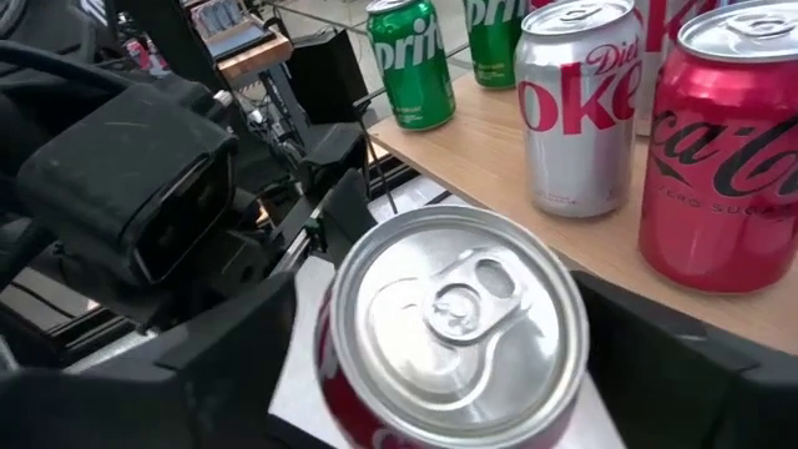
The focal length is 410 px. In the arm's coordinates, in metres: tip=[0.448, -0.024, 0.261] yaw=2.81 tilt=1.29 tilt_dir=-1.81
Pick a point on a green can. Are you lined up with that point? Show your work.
Green can: pixel (405, 38)
Spot straight below the gripper: (436, 295)
Gap right in the image ≈ -0.004 m
Gap up in the image ≈ 0.307 m
Image right, in the arm's axes = (cos(yaw), sin(yaw)) = (cos(2.81), sin(2.81)) = (-0.946, 0.326)
Image up, in the arm's axes = (-sin(yaw), cos(yaw)) = (-0.326, -0.946)
Move = gap right × image right + gap up × image up = -0.004 × (-0.946, 0.326) + 0.307 × (-0.326, -0.946) = (-0.096, -0.292) m
New position = tip + move = (0.448, -0.024) + (-0.096, -0.292) = (0.352, -0.316) m
Distance to move = √((-0.096)² + (-0.292)²) = 0.307 m
Lined up (within 0.02 m)? 0.307 ≥ 0.02, so no
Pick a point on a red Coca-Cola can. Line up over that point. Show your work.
Red Coca-Cola can: pixel (718, 225)
Spot straight below the gripper: (436, 295)
Gap right in the image ≈ 0.114 m
Gap up in the image ≈ 0.062 m
Image right, in the arm's axes = (cos(yaw), sin(yaw)) = (cos(2.81), sin(2.81)) = (-0.946, 0.326)
Image up, in the arm's axes = (-sin(yaw), cos(yaw)) = (-0.326, -0.946)
Move = gap right × image right + gap up × image up = 0.114 × (-0.946, 0.326) + 0.062 × (-0.326, -0.946) = (-0.128, -0.021) m
New position = tip + move = (0.448, -0.024) + (-0.128, -0.021) = (0.320, -0.045) m
Distance to move = √((-0.128)² + (-0.021)²) = 0.130 m
Lined up to begin with (within 0.02 m)? 0.130 ≥ 0.02, so no
